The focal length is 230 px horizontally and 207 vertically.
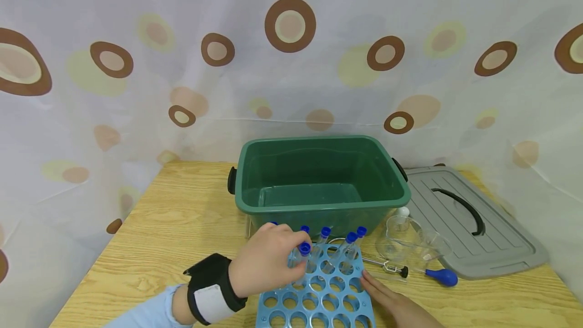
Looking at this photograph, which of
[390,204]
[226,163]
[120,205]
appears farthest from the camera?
[226,163]

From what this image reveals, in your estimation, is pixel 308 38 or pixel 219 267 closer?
pixel 219 267

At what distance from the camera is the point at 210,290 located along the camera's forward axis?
25.2 cm

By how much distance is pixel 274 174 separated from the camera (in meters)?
0.639

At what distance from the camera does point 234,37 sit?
1.523ft

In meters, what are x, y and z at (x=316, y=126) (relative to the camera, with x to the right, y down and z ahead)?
(0.084, -0.117, 0.622)

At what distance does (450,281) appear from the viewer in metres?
0.442

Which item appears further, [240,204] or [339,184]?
[339,184]

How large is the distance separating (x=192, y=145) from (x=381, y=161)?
0.540 meters

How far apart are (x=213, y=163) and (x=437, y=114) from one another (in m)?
0.660

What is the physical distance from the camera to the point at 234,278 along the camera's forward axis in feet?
0.861

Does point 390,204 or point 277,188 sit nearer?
point 390,204

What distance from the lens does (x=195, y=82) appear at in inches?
21.28

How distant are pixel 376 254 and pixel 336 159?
266 mm

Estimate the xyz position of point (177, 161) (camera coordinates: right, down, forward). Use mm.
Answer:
(-362, -11, 749)

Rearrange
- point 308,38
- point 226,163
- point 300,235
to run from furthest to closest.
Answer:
point 226,163
point 308,38
point 300,235

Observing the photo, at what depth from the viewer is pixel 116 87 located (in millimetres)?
479

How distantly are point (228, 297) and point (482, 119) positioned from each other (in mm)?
720

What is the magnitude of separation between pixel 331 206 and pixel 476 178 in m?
0.554

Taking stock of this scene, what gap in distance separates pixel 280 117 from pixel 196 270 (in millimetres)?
447

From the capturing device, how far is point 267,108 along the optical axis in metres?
0.589

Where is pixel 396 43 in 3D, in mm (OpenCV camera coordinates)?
(222, -272, 455)

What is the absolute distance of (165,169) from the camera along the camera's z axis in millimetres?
722
